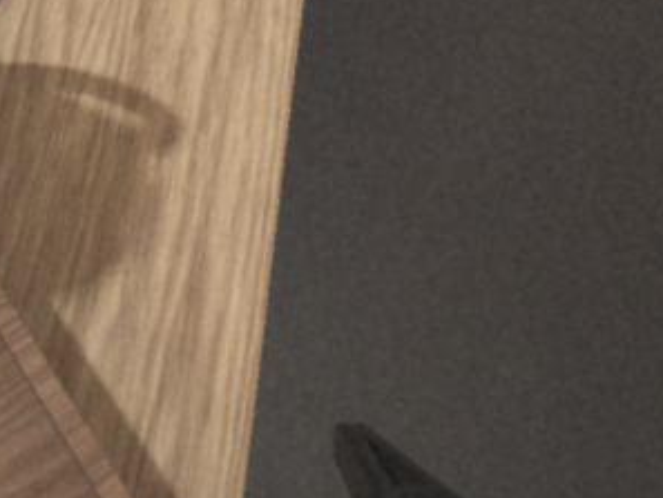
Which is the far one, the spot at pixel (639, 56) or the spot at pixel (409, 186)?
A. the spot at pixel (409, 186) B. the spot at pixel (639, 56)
B

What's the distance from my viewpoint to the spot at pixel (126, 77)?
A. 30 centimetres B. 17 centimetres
A

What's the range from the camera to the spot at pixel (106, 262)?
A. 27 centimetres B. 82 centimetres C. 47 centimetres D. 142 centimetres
A

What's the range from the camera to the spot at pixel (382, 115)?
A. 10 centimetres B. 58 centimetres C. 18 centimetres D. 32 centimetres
D

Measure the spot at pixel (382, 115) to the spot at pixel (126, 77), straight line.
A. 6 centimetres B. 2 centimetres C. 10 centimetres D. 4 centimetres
C

